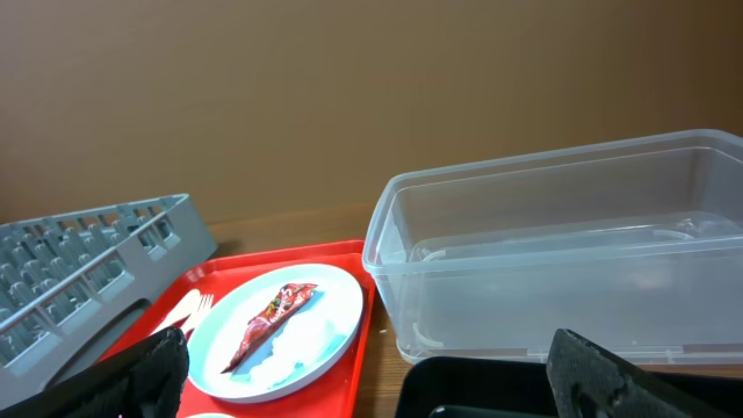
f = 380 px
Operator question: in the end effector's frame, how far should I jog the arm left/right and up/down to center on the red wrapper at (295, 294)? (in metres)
Left: 0.08 m, then down: 0.20 m
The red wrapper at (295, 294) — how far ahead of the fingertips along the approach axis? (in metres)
0.28 m
